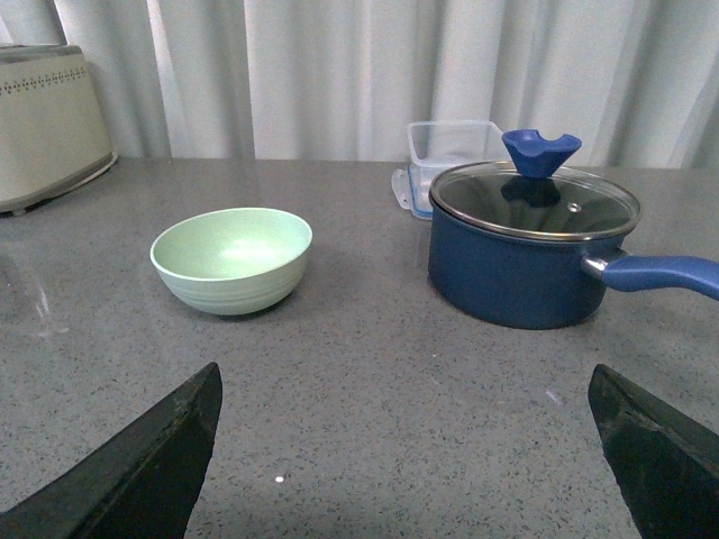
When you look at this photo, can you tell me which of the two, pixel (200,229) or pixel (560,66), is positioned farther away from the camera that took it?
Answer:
pixel (560,66)
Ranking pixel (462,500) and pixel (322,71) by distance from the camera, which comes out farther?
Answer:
pixel (322,71)
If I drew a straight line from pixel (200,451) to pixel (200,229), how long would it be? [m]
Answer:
0.364
